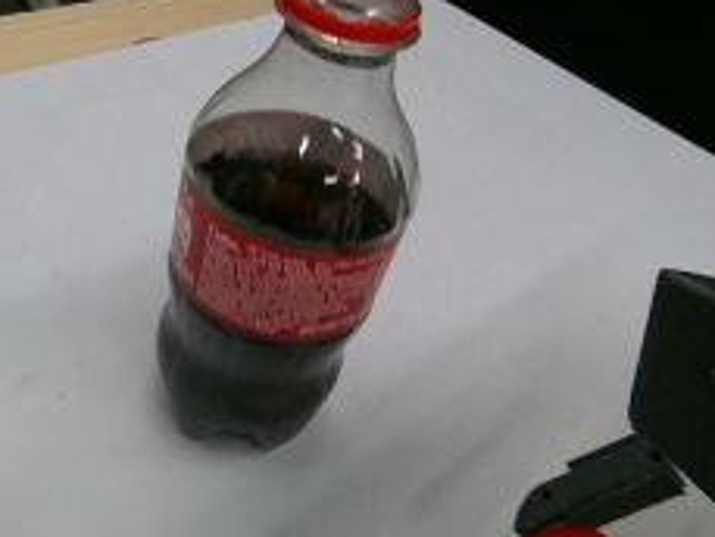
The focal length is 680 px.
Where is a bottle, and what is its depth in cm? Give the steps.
Location: (298, 170)
Edges: (186, 162), (414, 196)
Apparent size = sqrt((414 - 186)**2 + (196 - 162)**2) = 231 px
Actual size ~ 5.7 cm
Distance = focal length * actual size / apparent size = 680 * 5.7 / 231 = 16.8 cm
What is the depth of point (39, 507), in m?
0.203
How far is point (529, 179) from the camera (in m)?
0.382
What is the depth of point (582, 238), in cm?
35.3
